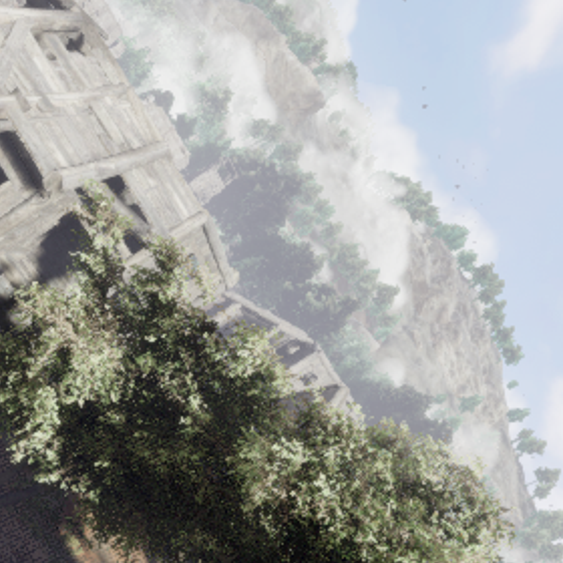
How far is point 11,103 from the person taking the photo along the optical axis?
16146mm

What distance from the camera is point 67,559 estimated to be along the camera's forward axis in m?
15.4

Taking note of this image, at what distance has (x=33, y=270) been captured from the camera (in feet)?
69.2

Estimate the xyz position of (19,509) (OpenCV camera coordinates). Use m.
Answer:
(-7.02, 6.06, 15.60)

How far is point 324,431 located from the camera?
9691 mm

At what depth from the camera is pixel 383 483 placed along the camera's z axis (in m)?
9.06

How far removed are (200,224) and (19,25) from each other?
7.37m

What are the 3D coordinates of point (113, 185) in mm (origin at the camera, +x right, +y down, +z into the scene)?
(-5529, -2930, 21357)

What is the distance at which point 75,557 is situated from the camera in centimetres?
1624

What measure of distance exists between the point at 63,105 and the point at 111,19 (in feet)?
232

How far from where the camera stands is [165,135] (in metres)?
52.2

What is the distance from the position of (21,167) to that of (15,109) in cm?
135

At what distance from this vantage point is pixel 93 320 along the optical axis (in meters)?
10.6

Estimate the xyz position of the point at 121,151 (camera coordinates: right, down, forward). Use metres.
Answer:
(-4.82, -3.64, 19.71)

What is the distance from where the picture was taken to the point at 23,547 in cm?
1394

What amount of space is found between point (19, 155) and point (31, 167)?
0.47m
